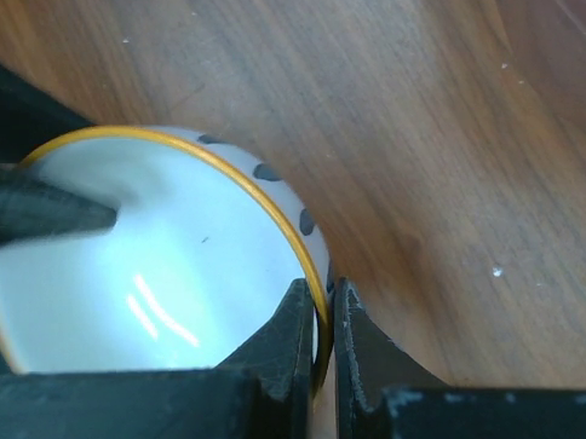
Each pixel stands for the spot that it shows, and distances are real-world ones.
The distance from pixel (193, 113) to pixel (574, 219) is nine inches.
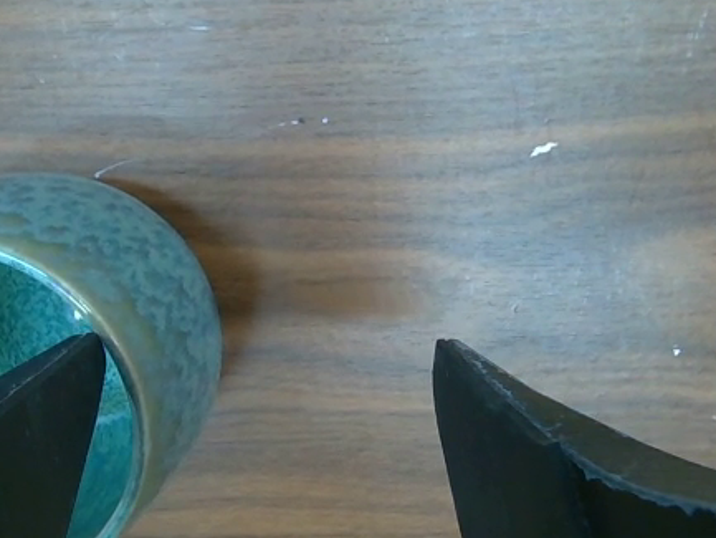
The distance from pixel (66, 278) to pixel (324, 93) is four inches.
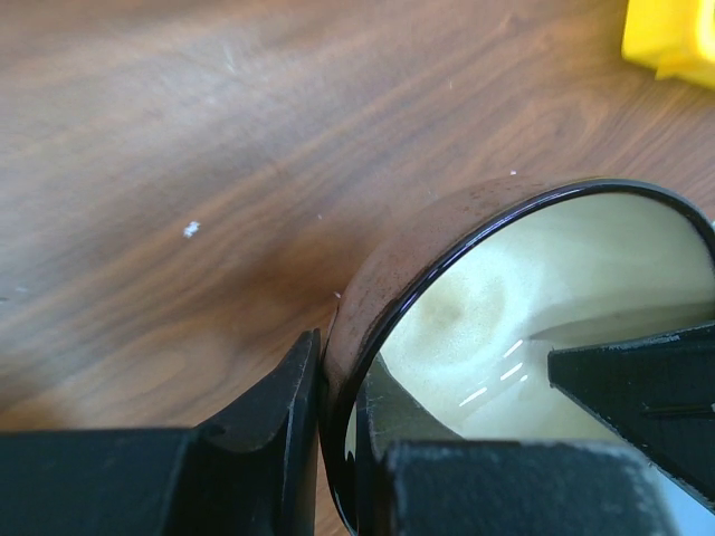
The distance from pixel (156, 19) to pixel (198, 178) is three inches.
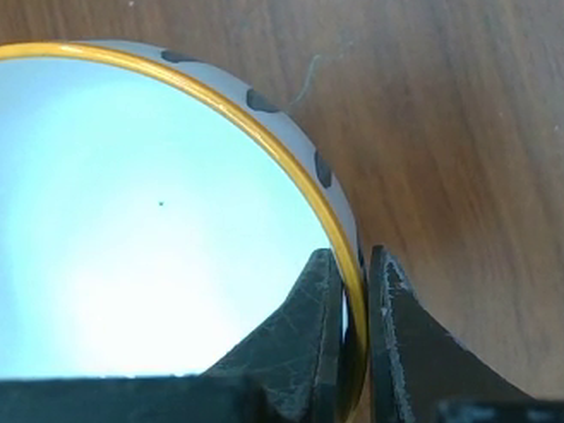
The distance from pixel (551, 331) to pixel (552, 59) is four inches.
